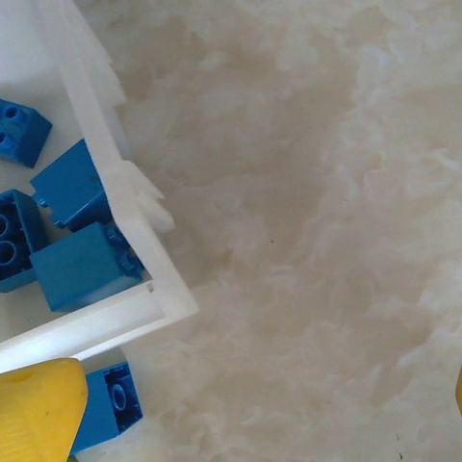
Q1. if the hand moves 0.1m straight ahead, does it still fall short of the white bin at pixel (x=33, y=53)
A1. Yes.

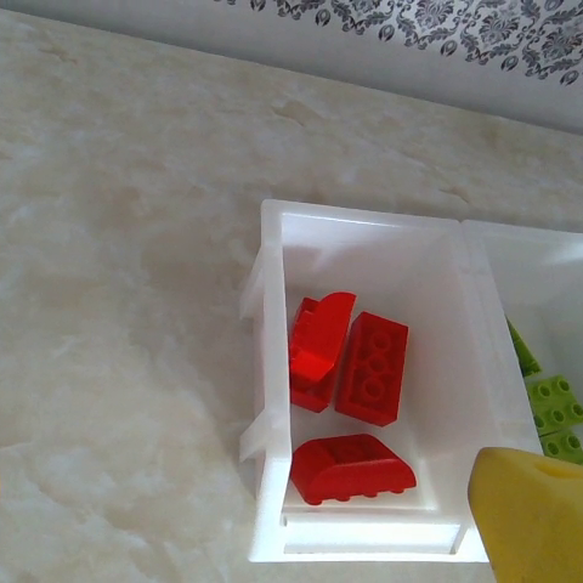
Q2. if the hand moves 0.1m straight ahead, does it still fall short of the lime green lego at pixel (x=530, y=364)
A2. Yes.

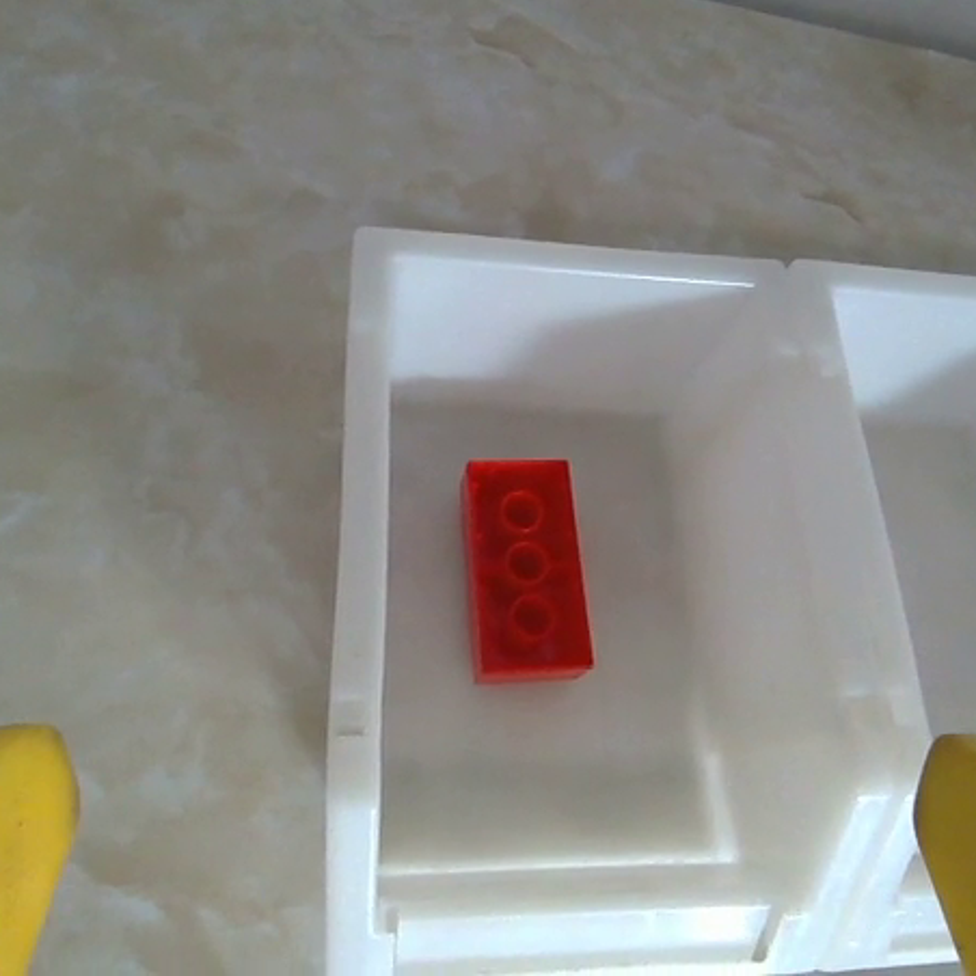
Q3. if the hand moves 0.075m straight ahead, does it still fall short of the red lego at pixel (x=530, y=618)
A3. Yes.

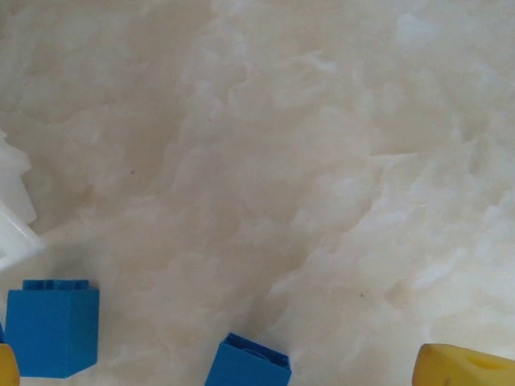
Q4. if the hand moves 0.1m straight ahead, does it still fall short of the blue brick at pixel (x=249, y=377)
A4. No.

